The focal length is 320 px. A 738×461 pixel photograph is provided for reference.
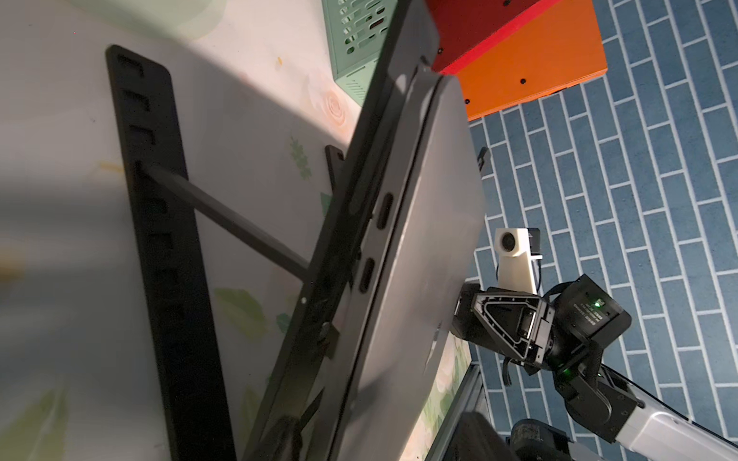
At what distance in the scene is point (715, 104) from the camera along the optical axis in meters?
0.566

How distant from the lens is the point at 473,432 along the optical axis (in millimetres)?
80

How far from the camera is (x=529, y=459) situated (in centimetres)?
40.8

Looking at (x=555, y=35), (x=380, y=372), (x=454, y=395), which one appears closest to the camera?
(x=380, y=372)

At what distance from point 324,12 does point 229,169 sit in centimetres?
27.3

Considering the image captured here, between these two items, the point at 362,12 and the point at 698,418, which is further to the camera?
the point at 698,418

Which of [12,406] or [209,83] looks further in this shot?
[209,83]

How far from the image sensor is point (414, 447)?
14.31 inches

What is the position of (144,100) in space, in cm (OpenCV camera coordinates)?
(-11.6, -6.3, 17.2)

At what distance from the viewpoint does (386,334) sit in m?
0.090

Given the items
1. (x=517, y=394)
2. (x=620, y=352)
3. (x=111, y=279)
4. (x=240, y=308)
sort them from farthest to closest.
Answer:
1. (x=517, y=394)
2. (x=620, y=352)
3. (x=240, y=308)
4. (x=111, y=279)

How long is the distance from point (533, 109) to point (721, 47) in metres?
0.312

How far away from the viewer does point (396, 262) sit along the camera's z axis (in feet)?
0.274

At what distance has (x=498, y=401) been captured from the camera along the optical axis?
0.743 m

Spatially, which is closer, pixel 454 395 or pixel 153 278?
pixel 153 278

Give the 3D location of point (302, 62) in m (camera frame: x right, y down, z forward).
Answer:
(-0.066, -0.154, 0.320)

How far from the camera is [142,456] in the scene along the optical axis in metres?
0.141

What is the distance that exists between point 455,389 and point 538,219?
39.7 cm

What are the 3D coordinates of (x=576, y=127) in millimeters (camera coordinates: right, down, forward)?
(446, -206, 673)

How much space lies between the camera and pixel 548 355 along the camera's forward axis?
14.70 inches

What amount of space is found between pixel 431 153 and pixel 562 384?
0.399 m

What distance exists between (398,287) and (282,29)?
0.297 meters

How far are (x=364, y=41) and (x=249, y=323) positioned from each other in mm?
310
